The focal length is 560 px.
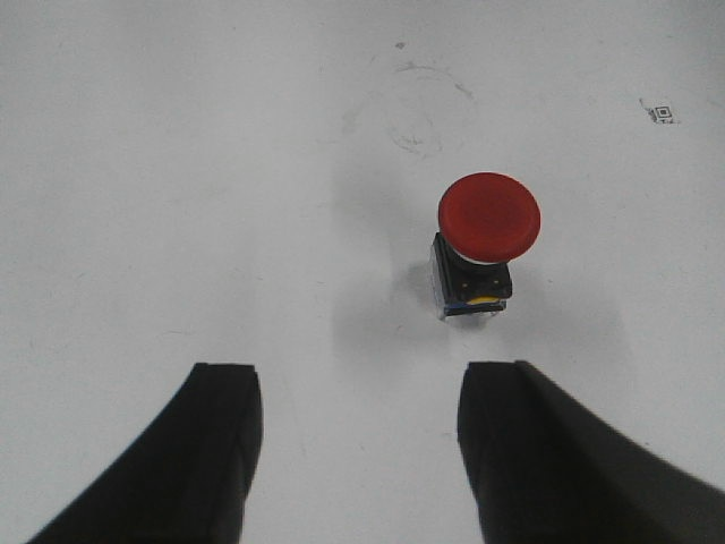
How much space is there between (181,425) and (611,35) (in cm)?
36.0

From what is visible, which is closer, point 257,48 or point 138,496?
point 138,496

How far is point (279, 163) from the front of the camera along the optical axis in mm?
311

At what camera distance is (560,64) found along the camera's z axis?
1.121ft

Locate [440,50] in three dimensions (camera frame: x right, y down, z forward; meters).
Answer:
(0.048, -0.124, 0.344)

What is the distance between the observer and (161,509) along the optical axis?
71 millimetres

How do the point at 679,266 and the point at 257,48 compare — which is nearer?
the point at 679,266

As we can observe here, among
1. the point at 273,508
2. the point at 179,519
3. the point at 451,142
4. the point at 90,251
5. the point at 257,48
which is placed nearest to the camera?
the point at 179,519

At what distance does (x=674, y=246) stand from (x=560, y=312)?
74 mm

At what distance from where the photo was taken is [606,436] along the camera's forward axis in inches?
3.32

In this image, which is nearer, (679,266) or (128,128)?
(679,266)

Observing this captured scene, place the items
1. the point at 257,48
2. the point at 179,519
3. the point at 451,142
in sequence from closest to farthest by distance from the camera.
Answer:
the point at 179,519
the point at 451,142
the point at 257,48

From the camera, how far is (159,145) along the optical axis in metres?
0.314

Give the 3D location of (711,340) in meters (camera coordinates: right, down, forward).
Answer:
(0.170, 0.043, 0.273)

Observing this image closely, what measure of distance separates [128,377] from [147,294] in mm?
41

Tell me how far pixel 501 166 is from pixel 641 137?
84 millimetres

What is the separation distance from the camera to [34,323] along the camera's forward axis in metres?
0.271

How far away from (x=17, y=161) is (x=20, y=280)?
73 millimetres

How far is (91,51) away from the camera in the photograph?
34.5 cm

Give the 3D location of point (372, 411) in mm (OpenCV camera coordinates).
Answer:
(5, 73, 258)

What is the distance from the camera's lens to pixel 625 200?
1.000 ft

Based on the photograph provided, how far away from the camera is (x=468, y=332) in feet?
0.897
